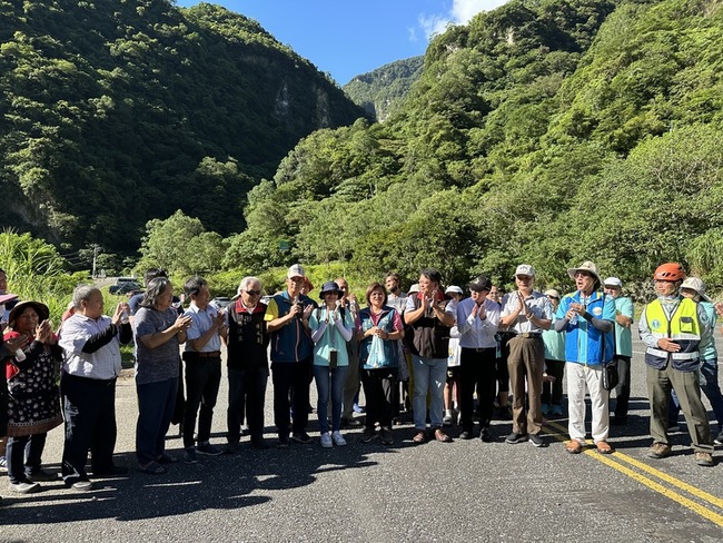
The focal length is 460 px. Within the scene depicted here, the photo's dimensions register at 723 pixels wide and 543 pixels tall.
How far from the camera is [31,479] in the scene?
420 centimetres

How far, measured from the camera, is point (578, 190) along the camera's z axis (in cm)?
3450

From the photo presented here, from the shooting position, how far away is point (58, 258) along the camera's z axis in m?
14.0

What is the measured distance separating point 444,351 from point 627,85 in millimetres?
61474

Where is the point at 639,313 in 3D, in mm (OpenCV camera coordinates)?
(13113, 1971, 21703)

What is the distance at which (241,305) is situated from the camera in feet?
17.0

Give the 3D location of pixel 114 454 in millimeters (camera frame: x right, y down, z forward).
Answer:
(-2715, 2007, 5039)

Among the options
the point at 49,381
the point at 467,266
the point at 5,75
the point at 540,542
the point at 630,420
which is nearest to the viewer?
the point at 540,542

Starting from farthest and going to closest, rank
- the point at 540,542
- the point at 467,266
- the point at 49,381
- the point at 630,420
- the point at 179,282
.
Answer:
1. the point at 179,282
2. the point at 467,266
3. the point at 630,420
4. the point at 49,381
5. the point at 540,542

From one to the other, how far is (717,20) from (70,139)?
306 feet

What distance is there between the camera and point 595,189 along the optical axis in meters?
30.4

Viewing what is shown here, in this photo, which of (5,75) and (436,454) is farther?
(5,75)

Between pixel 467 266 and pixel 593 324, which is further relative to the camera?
pixel 467 266

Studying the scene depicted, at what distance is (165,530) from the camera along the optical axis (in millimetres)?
3275

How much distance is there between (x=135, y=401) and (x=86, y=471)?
12.2ft

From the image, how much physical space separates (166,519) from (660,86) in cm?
6433

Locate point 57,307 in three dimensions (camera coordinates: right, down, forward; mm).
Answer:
(-6929, 823, 10461)

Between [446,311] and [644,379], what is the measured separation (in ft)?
16.6

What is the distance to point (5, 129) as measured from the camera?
222 ft

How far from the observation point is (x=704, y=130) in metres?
29.5

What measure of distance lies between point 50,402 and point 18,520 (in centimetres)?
104

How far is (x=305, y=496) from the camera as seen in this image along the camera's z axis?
3.82 m

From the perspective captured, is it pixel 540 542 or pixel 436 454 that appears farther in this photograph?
pixel 436 454
